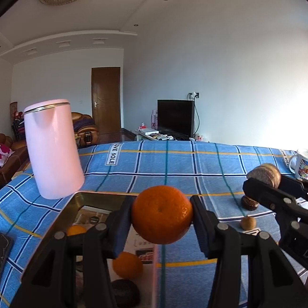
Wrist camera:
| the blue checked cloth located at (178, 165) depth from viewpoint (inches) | 15.2 |
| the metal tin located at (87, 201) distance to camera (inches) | 9.4 |
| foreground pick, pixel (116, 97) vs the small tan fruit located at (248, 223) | small tan fruit located at (248, 223) |
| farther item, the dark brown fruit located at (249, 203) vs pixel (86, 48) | pixel (86, 48) |
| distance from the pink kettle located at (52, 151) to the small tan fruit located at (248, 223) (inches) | 15.6 |
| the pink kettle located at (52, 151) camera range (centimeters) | 25.1 |
